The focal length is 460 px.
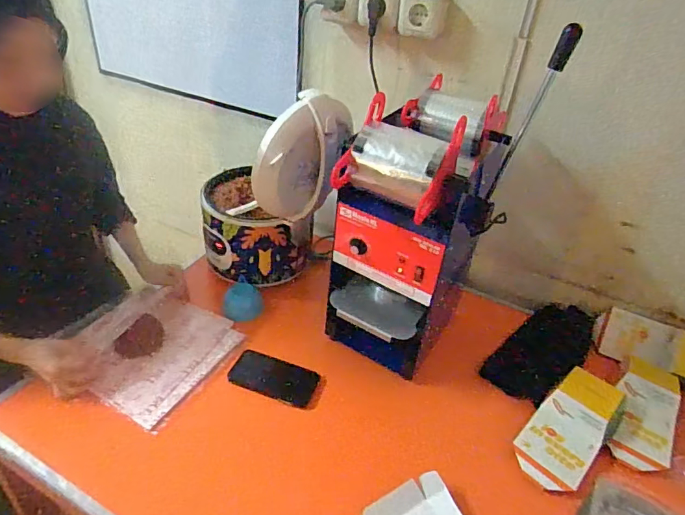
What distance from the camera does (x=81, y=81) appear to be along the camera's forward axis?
1.401 meters

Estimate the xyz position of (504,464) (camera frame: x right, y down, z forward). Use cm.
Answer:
(27.3, 34.5, 79.5)

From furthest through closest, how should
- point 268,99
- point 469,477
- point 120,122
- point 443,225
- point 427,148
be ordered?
point 120,122 > point 268,99 > point 469,477 > point 443,225 > point 427,148

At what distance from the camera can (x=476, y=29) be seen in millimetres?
846

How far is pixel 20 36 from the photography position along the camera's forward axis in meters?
0.764

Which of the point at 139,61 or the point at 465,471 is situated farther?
the point at 139,61

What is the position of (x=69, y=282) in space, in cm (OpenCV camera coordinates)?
(-53.8, 4.8, 92.6)

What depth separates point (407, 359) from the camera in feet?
2.887

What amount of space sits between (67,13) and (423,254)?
1.285 metres

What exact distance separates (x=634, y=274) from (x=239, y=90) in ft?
3.301

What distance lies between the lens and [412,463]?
84.4 centimetres

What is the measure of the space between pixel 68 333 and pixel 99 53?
885mm

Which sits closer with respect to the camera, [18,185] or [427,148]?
[427,148]

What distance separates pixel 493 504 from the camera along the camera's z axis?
31.18 inches

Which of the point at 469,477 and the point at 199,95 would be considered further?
the point at 199,95

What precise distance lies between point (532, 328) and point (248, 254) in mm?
607

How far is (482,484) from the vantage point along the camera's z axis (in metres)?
0.808

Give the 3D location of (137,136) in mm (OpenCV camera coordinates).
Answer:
(-641, -382, 1446)

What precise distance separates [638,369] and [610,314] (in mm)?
118

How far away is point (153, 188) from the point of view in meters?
1.514

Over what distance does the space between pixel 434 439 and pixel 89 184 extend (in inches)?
33.09

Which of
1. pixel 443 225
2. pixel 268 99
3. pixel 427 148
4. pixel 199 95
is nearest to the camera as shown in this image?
pixel 427 148

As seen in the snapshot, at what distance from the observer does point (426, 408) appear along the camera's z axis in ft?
2.843
